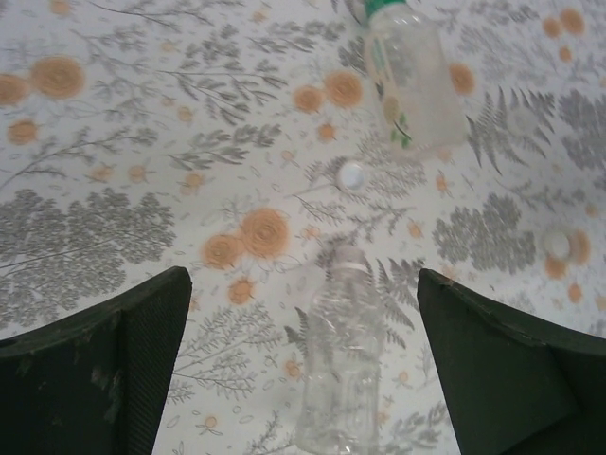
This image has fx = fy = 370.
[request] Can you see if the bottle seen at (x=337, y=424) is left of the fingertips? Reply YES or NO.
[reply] NO
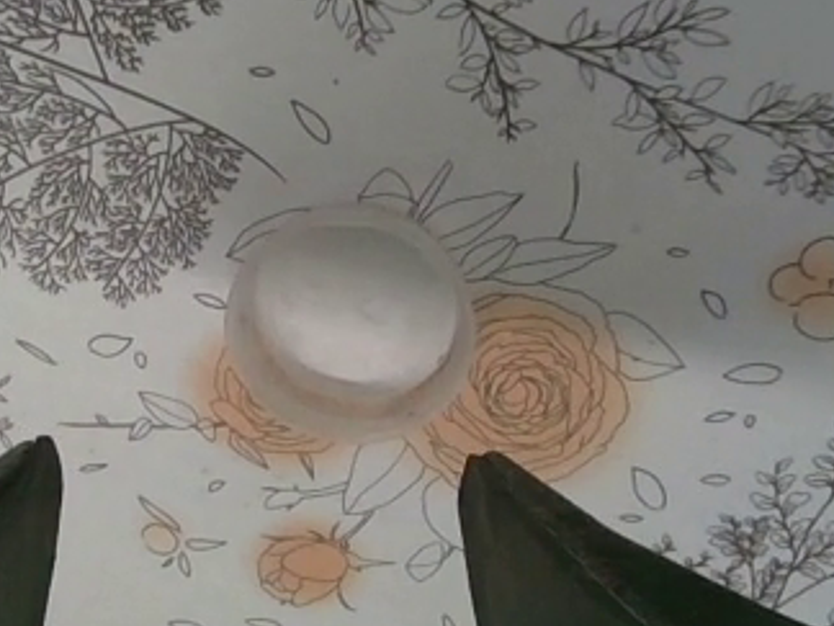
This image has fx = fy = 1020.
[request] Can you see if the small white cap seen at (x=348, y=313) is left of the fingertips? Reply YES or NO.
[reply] NO
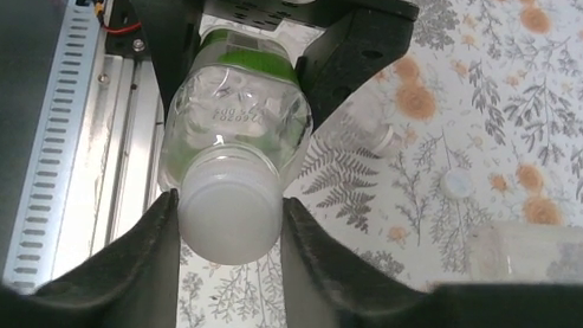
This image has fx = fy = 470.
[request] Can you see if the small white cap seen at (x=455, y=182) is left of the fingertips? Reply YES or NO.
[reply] NO
